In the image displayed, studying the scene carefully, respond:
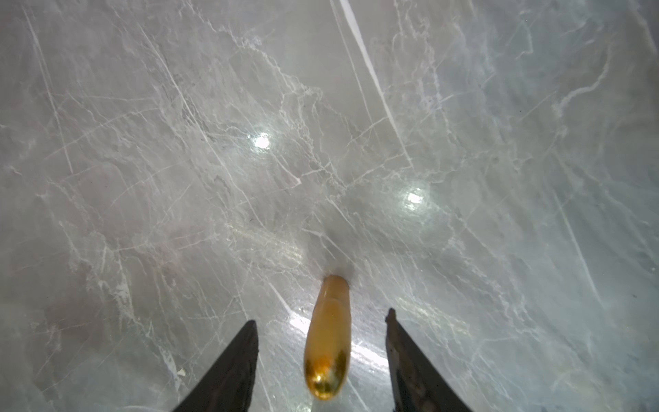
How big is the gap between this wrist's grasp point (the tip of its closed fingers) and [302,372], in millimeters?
82

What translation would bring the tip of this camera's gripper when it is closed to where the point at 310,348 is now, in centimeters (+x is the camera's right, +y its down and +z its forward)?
(-0.5, 0.2, -0.6)

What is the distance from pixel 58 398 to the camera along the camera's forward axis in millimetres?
179

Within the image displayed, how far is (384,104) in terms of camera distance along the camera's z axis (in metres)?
0.139

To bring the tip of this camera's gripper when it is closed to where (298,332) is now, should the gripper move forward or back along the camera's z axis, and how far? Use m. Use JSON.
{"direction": "forward", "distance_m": 0.057}

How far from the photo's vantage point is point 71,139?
0.546 ft

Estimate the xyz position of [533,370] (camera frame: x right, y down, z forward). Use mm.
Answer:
(125, 93, 136)

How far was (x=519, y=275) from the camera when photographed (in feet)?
0.441

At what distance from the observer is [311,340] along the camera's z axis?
0.092 m

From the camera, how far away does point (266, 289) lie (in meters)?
0.154

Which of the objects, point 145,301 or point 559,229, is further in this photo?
point 145,301

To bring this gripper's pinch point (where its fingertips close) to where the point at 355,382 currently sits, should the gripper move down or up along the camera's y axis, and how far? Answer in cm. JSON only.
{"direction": "down", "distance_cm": 5.9}

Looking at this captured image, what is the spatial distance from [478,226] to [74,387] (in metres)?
0.309

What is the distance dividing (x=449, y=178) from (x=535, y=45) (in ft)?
0.267

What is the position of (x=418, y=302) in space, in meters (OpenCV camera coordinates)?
(0.059, 0.058, 0.142)

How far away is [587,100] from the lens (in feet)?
0.414

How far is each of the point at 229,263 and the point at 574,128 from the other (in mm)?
218

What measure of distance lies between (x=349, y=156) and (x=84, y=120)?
189 mm

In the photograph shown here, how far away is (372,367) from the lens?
14.8cm

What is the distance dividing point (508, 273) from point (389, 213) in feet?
0.250

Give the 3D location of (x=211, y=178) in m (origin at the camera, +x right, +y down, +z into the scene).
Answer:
(-0.074, -0.014, 0.155)

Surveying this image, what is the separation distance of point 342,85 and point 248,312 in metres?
0.151

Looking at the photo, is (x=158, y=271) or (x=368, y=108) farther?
(x=158, y=271)

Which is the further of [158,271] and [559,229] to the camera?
[158,271]

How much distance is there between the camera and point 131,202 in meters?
0.163
